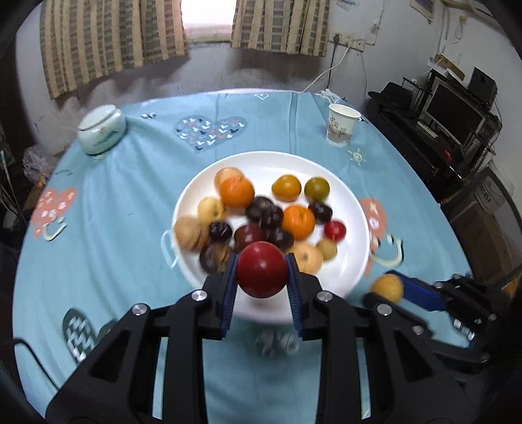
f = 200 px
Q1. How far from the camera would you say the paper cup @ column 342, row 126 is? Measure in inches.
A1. 14.6 in from the camera.

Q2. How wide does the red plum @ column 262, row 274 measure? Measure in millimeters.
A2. 29 mm, roughly.

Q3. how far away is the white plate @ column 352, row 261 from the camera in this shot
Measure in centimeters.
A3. Around 23.1 cm.

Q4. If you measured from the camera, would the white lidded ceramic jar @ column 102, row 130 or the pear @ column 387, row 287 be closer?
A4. The nearer one is the pear.

